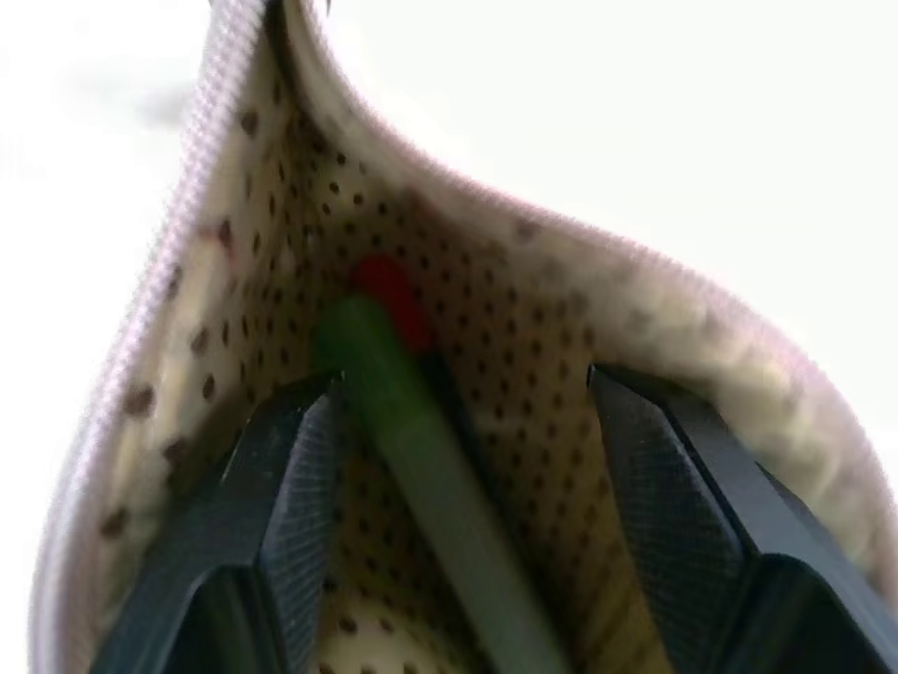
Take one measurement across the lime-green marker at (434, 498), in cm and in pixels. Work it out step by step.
Physical size ~ 1.6 cm
Edge pixels: (413, 511), (474, 476)
Size in pixels = sqrt((474 - 413)**2 + (511 - 476)**2) = 70 px
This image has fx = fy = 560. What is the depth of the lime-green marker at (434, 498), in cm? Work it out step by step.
Depth = focal length * physical size / size in pixels = 560 * 1.6 / 70 = 12.8 cm
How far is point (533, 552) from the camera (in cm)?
13.3
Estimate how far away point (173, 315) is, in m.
0.07
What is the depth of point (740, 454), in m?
0.07
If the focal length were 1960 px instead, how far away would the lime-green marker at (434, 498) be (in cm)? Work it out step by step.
Depth = focal length * physical size / size in pixels = 1960 * 1.6 / 70 = 44.8 cm
